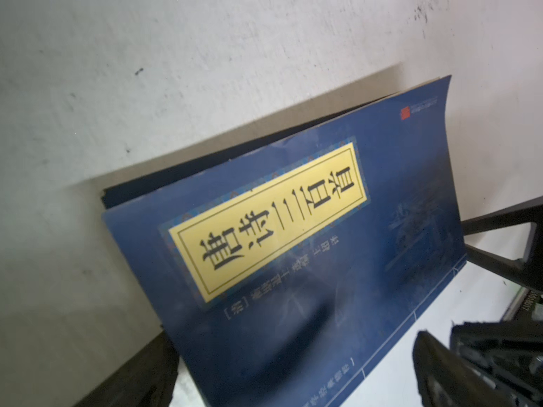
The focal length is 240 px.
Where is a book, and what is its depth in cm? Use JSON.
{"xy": [289, 255], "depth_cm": 10.9}
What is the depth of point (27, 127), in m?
0.08
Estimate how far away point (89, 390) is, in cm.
9.0
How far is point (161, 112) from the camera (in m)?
0.10
